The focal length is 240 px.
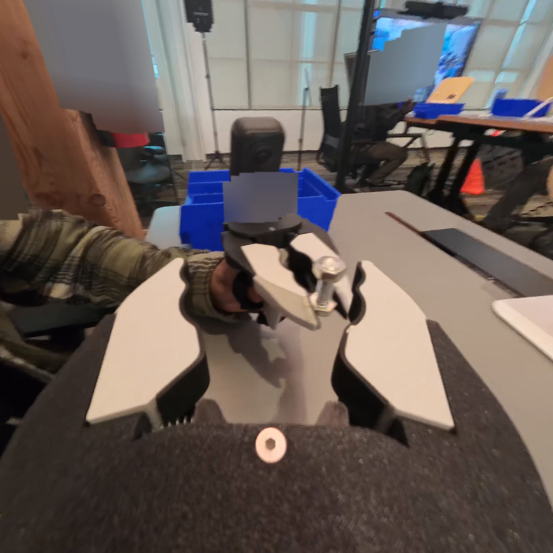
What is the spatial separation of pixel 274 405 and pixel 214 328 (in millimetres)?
126

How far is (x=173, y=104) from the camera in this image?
12.606 ft

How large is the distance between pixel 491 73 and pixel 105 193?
7.43 meters

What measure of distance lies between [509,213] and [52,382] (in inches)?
115.20

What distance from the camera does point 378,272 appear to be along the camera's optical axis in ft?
0.37

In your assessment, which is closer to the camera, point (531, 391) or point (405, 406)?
point (405, 406)

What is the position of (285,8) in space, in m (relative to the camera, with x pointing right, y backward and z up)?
(0.126, -3.840, 4.193)

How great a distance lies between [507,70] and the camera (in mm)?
4970

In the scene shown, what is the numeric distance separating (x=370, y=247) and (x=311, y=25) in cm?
539.1

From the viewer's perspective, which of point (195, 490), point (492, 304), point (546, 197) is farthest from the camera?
point (546, 197)

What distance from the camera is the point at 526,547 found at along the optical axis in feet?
0.14

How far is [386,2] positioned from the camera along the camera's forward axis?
4015 mm

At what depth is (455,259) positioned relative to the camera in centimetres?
48.7

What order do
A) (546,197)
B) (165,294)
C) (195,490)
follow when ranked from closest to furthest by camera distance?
1. (195,490)
2. (165,294)
3. (546,197)

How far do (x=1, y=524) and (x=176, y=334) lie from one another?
1.83 inches

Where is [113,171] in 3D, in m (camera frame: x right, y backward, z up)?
(-0.449, -0.663, 0.286)

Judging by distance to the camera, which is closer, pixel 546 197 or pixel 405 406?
pixel 405 406

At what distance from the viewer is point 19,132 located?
508 mm

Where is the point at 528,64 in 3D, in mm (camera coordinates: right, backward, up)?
(5030, -4989, 4237)

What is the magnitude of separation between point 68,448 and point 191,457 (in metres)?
0.03

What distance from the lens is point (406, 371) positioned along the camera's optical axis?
0.07m

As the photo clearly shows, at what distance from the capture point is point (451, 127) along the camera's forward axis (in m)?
1.87

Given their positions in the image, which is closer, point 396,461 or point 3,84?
point 396,461
